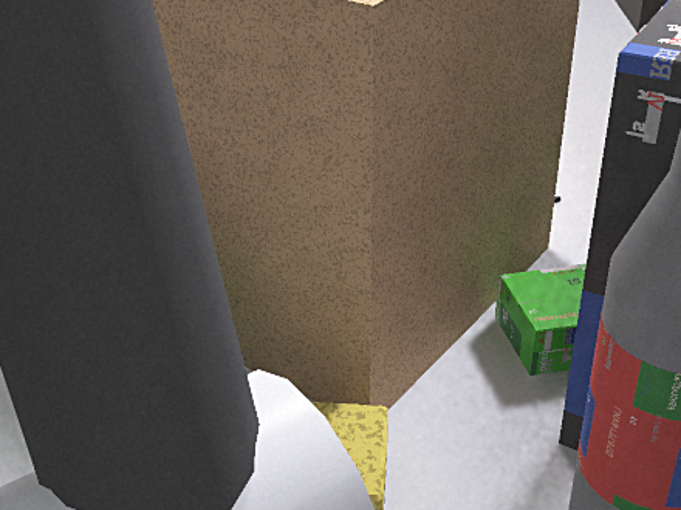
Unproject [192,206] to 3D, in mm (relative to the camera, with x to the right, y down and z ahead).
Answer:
(-34, -11, 225)

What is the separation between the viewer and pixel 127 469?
0.220m

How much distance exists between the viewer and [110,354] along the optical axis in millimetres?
212

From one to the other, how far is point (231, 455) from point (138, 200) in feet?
0.221

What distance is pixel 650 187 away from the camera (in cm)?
39.9

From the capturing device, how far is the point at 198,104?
18.14 inches

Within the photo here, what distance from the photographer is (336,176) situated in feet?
1.412

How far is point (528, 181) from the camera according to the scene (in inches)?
22.40

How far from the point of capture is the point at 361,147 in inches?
16.30

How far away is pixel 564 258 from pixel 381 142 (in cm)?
24.6

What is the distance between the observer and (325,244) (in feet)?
1.492

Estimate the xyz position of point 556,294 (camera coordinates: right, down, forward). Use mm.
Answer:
(115, 21, 542)

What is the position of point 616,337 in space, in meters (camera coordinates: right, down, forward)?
(0.101, 0.030, 0.373)

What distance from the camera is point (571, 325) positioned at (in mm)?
519
